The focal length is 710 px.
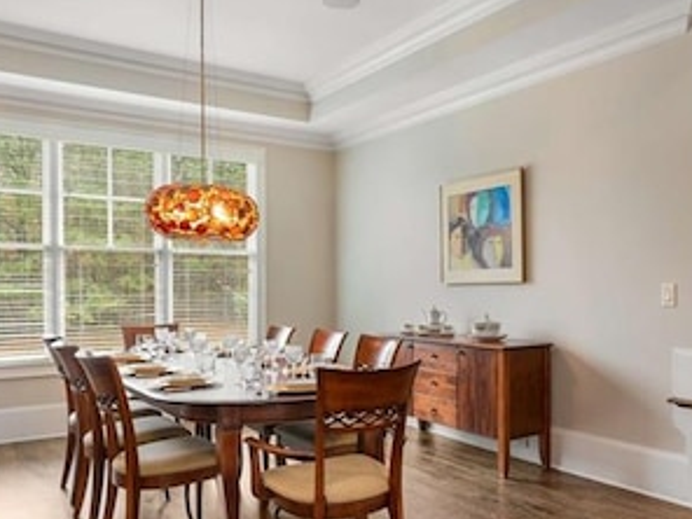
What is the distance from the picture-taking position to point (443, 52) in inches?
189

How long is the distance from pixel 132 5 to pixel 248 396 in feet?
9.57

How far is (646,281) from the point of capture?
388 centimetres

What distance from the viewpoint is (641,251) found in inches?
154

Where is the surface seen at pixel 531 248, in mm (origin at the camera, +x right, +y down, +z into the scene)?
(1285, -69, 4706)

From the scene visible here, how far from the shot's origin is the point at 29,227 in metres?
5.88

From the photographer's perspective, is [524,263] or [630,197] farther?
[524,263]

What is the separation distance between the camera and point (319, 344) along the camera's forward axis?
4.69 meters

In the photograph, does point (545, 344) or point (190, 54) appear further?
point (190, 54)

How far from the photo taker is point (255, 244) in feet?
22.0

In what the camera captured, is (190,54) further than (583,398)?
Yes

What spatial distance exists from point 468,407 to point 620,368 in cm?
101

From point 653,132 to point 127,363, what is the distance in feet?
10.7

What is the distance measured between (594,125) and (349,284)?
10.4 feet

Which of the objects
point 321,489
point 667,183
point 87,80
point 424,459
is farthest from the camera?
point 87,80

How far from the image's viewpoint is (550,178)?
4.56 metres

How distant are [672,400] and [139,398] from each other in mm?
2671

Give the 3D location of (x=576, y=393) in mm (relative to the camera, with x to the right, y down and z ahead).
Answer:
(1474, 859, 4295)

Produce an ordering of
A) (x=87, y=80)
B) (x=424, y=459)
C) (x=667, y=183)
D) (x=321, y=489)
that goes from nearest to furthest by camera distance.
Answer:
(x=321, y=489), (x=667, y=183), (x=424, y=459), (x=87, y=80)

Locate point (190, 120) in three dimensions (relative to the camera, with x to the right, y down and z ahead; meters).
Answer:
(-1.28, -1.17, 6.37)

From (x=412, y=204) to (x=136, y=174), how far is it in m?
2.32

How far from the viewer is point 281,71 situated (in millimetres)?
5981

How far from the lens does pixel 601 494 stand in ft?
12.4
